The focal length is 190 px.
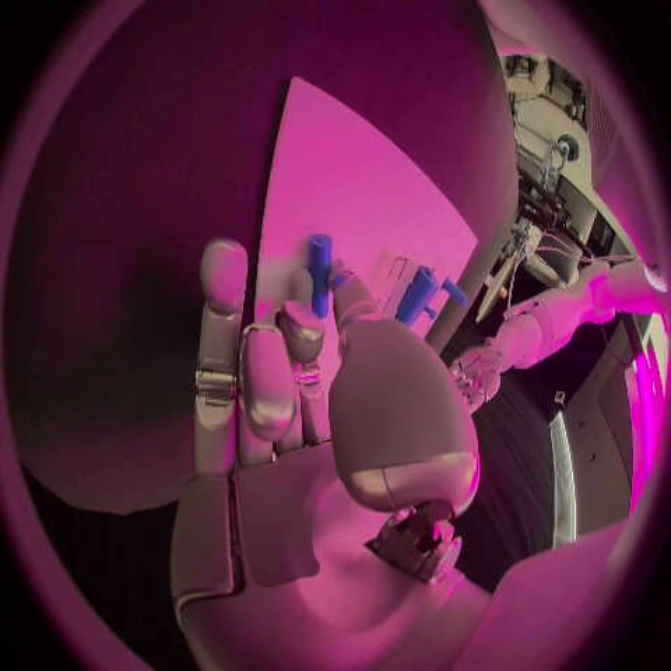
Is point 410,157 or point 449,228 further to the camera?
point 449,228

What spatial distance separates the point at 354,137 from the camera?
87mm

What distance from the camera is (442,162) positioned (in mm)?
136

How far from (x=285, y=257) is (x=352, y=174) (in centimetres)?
6.0

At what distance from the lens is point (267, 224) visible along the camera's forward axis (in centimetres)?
9.0

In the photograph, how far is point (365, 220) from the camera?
128mm

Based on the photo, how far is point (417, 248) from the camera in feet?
0.617

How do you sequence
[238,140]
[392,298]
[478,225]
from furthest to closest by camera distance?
[478,225] > [392,298] > [238,140]

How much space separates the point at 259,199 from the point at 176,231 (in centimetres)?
4.3

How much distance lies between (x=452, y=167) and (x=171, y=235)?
0.246 meters

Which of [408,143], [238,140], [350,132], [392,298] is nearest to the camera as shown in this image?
[238,140]

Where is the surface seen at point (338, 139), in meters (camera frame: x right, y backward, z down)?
(0.004, -0.083, -0.088)

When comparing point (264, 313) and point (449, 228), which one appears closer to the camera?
point (264, 313)

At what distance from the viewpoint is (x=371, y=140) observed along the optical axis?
9.2 cm

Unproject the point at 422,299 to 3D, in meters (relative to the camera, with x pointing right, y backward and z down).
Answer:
(0.095, -0.181, -0.030)

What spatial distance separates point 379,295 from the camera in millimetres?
193

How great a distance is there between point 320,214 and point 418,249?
0.451 feet

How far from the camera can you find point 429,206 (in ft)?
0.530

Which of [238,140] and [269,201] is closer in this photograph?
[238,140]

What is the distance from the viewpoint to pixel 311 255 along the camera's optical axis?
11.3 centimetres

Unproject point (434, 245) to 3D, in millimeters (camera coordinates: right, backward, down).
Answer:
(130, -207, -92)

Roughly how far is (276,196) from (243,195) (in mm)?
17

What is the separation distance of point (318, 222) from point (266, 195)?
3.5 centimetres
